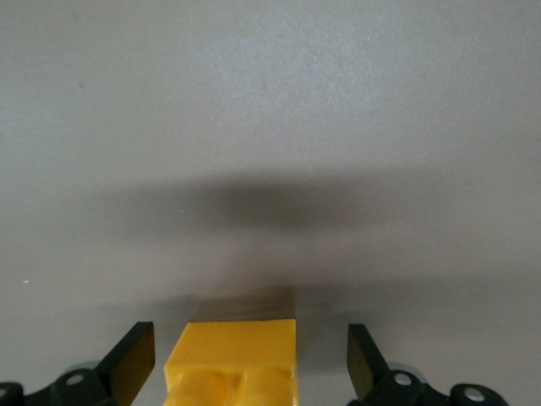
**Sideways distance, fingertips to the yellow block at (235, 359)?**
0.8 cm to the left.

